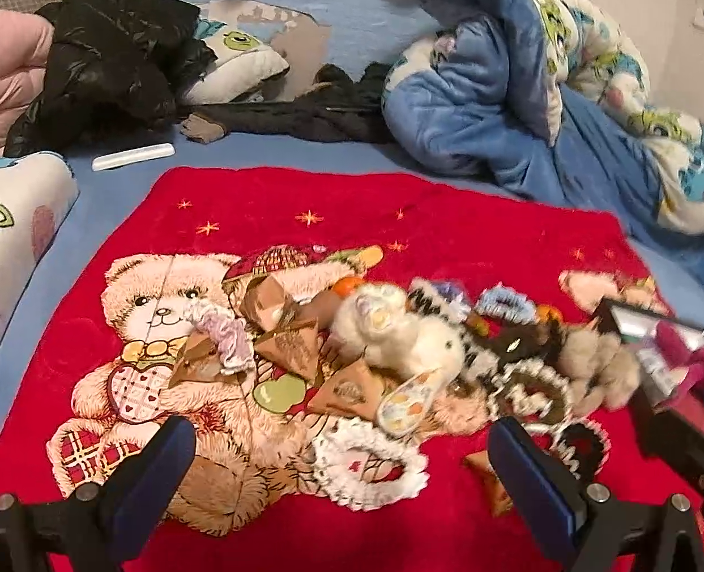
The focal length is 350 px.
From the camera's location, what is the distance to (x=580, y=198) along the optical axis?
0.64 metres

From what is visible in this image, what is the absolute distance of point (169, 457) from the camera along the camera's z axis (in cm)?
7.9

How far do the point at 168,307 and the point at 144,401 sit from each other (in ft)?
0.32

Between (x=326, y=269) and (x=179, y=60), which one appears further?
(x=179, y=60)

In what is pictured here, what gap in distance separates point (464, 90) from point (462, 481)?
26.67 inches

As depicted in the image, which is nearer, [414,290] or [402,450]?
[402,450]

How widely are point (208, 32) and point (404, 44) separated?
0.58 m

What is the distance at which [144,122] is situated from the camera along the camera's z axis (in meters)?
0.52

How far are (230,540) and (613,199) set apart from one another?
0.94 metres

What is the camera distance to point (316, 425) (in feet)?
0.73

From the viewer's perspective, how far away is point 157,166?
0.52 meters

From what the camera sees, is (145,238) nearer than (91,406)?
No

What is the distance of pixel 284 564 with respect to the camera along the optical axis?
0.14 m

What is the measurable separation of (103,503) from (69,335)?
0.822ft

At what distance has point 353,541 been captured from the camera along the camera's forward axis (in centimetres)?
16.2

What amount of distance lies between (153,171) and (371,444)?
55.1 cm

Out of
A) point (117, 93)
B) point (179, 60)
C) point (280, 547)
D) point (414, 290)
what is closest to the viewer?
point (280, 547)

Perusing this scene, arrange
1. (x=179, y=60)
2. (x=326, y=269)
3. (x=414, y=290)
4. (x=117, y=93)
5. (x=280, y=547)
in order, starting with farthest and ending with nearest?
(x=179, y=60) > (x=117, y=93) > (x=326, y=269) > (x=414, y=290) > (x=280, y=547)

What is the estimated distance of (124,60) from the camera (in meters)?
0.44

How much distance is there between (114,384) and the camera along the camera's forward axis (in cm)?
20.6

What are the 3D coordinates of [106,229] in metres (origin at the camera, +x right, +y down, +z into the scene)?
(-0.314, -0.081, 0.361)

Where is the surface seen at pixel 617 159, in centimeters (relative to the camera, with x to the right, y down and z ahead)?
(66.3, -33.3, 63.6)

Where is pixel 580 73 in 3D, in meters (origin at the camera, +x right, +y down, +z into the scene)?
(0.712, -0.681, 0.755)
